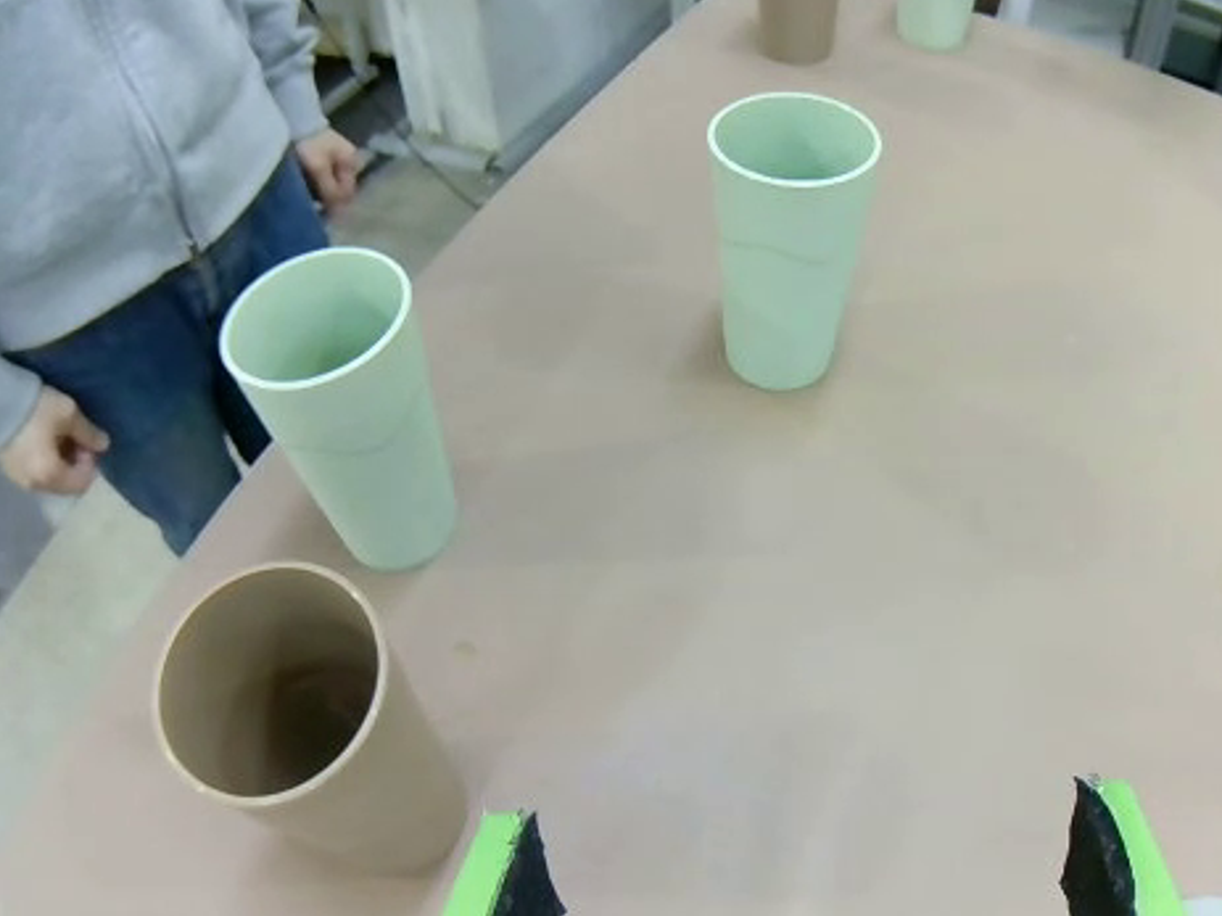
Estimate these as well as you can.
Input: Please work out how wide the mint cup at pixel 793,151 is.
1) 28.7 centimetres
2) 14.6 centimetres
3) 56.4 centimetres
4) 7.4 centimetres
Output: 4
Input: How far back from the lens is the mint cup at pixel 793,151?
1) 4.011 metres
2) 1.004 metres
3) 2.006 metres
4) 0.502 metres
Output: 4
